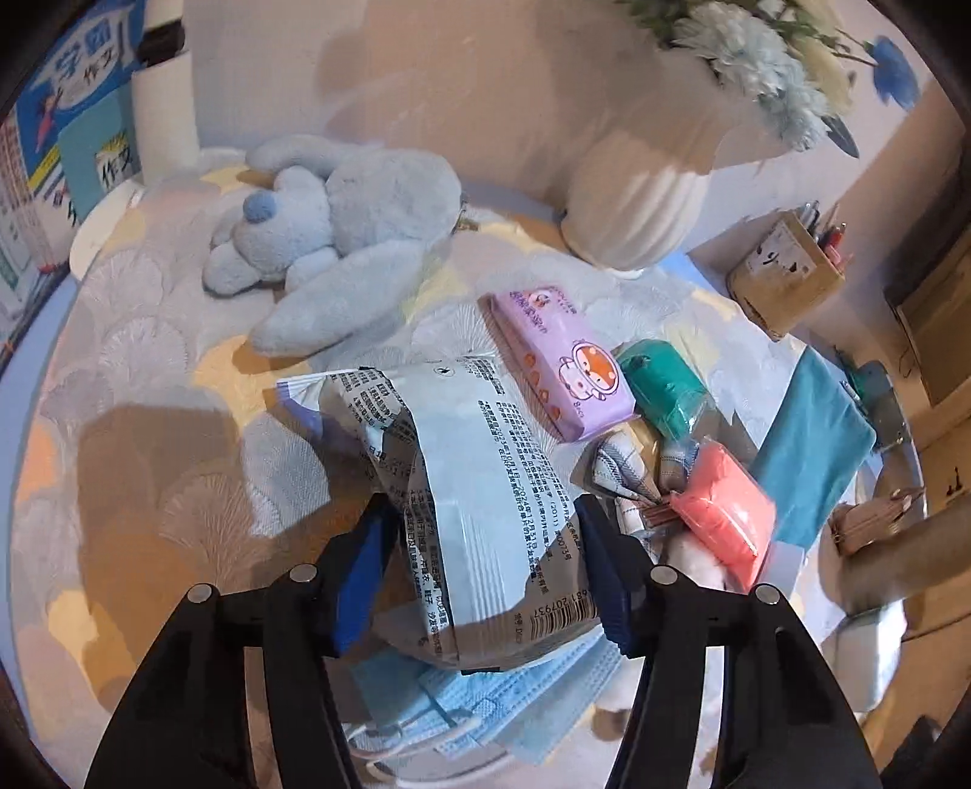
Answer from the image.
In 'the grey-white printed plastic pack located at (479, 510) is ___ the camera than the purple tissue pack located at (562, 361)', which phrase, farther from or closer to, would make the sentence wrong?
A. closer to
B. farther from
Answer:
B
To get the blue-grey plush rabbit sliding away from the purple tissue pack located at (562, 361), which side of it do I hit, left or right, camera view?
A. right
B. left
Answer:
A
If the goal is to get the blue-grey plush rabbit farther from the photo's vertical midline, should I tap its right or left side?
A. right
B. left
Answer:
A
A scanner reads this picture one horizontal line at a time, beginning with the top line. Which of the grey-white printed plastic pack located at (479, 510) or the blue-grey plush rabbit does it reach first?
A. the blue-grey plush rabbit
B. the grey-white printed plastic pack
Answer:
A
